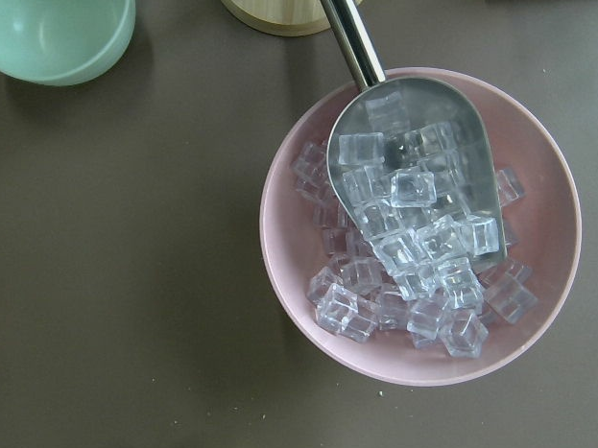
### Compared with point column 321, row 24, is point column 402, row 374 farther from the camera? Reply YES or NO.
NO

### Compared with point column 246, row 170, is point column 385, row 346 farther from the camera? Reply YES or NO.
NO

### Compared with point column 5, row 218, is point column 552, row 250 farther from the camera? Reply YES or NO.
NO

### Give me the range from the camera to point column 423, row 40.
approximately 38 cm

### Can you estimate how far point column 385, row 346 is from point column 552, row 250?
approximately 13 cm

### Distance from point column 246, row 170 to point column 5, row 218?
approximately 22 cm

